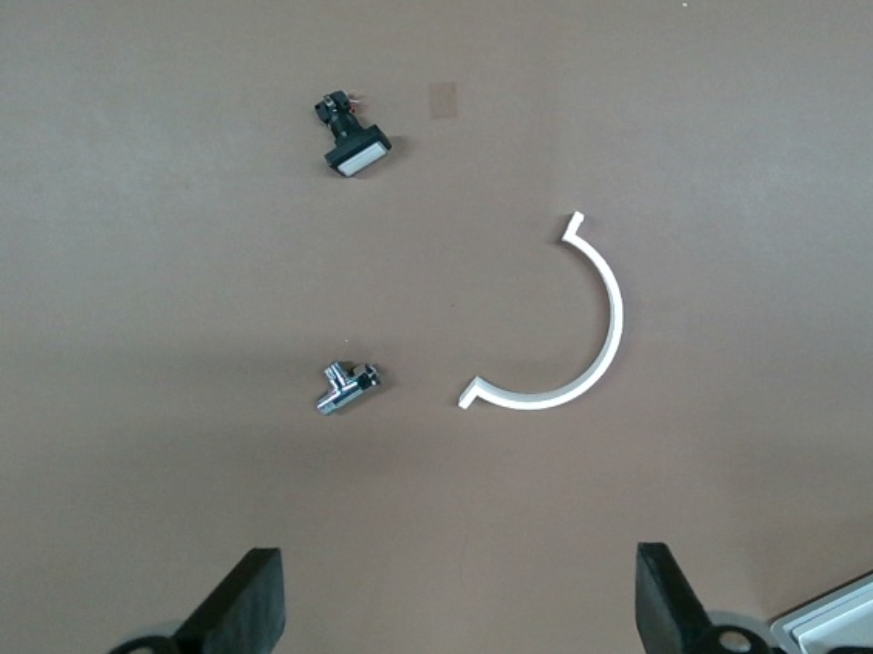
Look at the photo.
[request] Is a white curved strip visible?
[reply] yes
